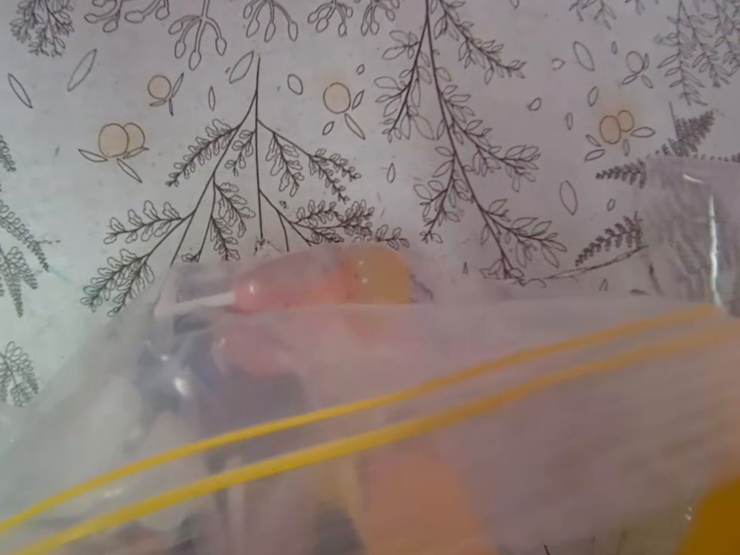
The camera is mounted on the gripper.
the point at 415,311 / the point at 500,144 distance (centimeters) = 5.9
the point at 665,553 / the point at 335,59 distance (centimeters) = 18.2
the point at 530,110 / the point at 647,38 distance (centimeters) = 5.1
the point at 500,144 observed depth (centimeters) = 18.1
